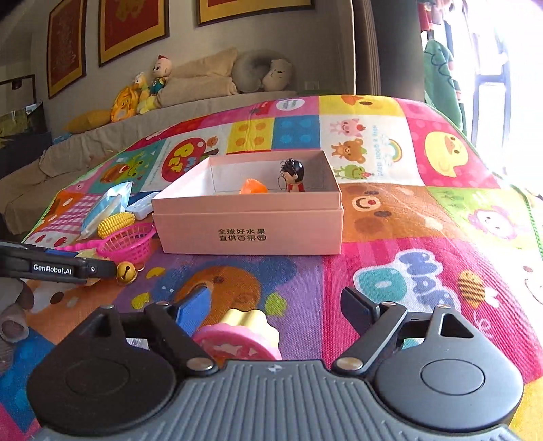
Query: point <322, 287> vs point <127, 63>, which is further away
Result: point <127, 63>
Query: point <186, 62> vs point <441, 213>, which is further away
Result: point <186, 62>
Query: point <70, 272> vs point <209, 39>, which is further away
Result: point <209, 39>
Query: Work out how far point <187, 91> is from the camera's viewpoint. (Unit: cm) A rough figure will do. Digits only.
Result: 116
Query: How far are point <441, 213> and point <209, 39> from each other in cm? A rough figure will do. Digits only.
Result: 153
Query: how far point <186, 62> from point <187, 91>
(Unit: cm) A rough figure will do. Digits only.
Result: 30
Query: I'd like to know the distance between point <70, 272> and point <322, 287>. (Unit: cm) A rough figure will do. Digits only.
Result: 22
